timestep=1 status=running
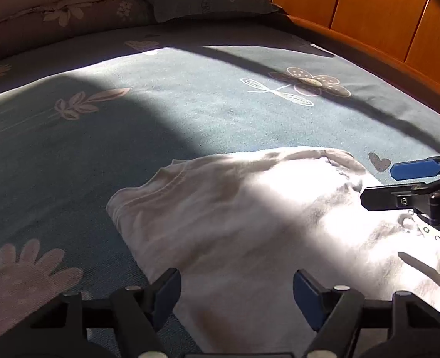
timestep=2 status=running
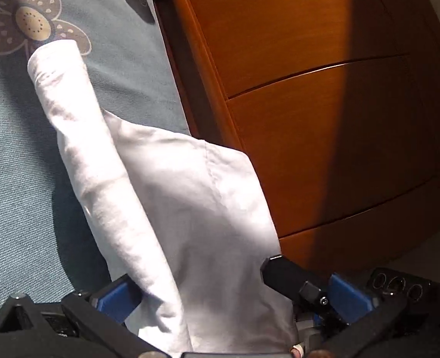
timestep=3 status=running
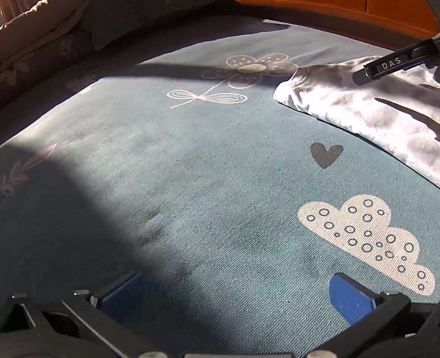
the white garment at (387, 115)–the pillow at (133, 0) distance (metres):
0.75
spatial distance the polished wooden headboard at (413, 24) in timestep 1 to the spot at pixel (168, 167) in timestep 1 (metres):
0.75
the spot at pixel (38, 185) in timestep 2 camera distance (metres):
0.18
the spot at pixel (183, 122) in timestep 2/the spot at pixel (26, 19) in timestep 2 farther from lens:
spot at pixel (183, 122) in timestep 2
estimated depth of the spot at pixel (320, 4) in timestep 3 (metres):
0.60
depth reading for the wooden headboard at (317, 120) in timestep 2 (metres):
0.46
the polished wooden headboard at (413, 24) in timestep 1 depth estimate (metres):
0.56
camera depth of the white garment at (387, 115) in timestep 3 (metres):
0.30
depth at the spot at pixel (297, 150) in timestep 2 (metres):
0.47
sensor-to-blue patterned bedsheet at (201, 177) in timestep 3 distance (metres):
0.29
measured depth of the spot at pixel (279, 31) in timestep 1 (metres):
0.86
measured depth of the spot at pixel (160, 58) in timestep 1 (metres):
0.53
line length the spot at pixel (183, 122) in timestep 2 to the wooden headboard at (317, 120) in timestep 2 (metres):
0.22
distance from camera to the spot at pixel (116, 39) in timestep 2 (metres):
0.35
